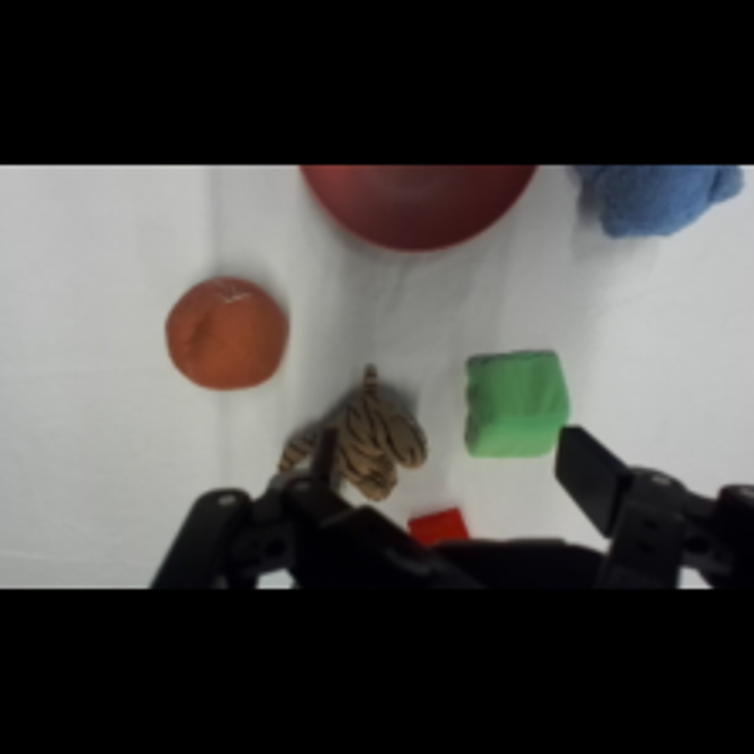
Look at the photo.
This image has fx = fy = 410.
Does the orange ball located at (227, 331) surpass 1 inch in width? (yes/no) Yes
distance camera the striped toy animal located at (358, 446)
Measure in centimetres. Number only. 34.8
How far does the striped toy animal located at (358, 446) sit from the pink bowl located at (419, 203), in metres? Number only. 0.210
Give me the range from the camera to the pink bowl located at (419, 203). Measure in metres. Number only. 0.337
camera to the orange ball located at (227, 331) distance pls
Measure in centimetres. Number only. 30.7
